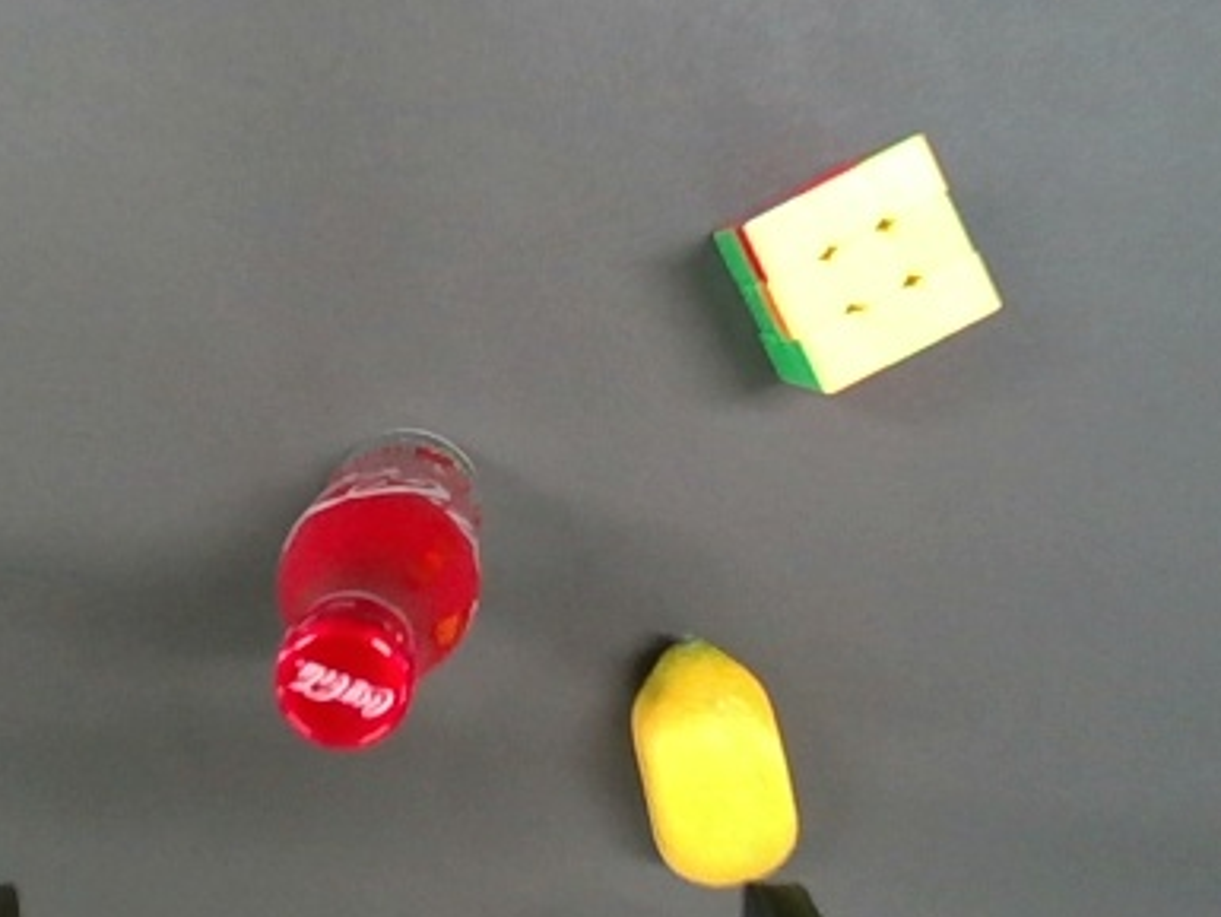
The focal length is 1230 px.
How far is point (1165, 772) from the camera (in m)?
0.439
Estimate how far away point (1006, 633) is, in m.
0.432
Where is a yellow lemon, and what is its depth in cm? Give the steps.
Location: (702, 721)
Edge pixels: (643, 777), (783, 746)
Size in pixels = √((783 - 643)² + (777 - 746)²) = 143 px
Physical size ≈ 4.6 cm
Depth = focal length · physical size / size in pixels = 1230 · 4.6 / 143 = 39.6 cm
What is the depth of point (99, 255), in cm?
41.5
